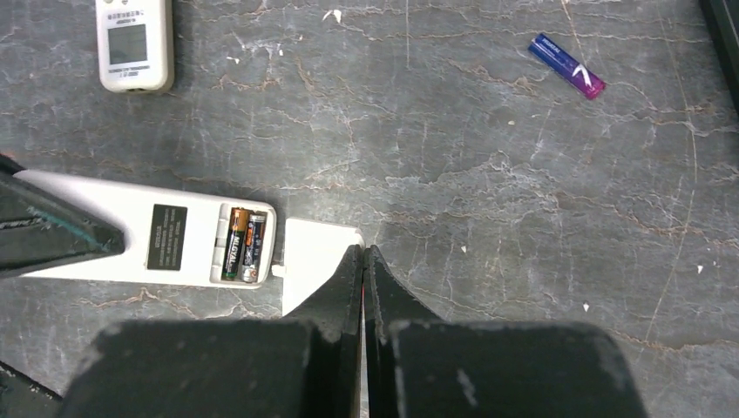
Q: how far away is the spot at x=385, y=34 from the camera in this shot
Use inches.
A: It's 8.7 inches away.
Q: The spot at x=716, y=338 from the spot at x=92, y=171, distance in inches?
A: About 15.9 inches apart.
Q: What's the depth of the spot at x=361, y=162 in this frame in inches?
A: 9.0 inches from the camera.
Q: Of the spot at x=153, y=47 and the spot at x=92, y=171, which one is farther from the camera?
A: The spot at x=92, y=171 is the farther one.
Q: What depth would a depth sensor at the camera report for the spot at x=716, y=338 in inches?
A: The depth is 7.6 inches.
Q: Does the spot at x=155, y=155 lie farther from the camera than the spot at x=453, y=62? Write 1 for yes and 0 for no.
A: 1
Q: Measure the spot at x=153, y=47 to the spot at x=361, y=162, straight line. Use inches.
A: Straight line: 5.8 inches.
